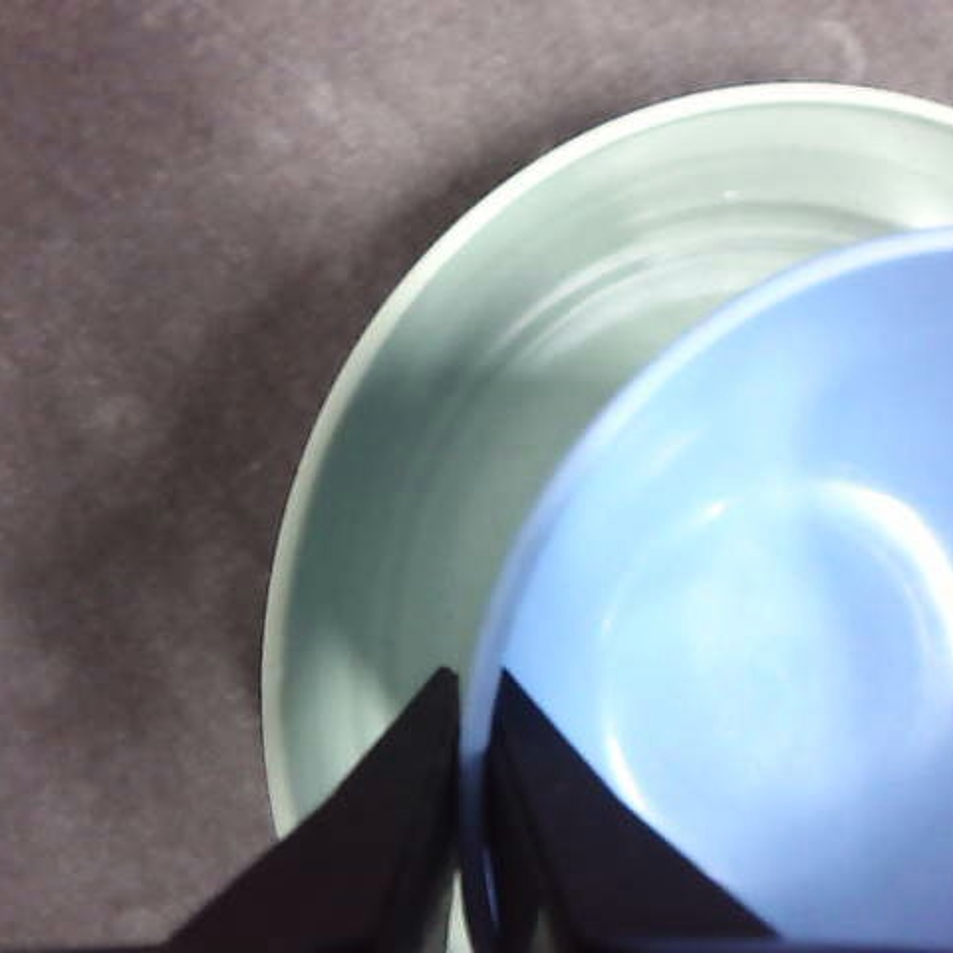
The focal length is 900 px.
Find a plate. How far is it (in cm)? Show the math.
Pixel: (459, 417)
Endpoints: (266, 603), (938, 105)
Apparent span = √((938 - 266)² + (603 - 105)²) = 836 px
Physical span ≈ 14.6 cm
Depth = focal length · physical span / apparent span = 900 · 14.6 / 836 = 15.7 cm
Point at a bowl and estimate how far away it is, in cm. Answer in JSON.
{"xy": [816, 636], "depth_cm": 16.1}
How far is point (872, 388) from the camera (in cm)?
14.2
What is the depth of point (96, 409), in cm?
15.8
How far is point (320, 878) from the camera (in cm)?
7.4
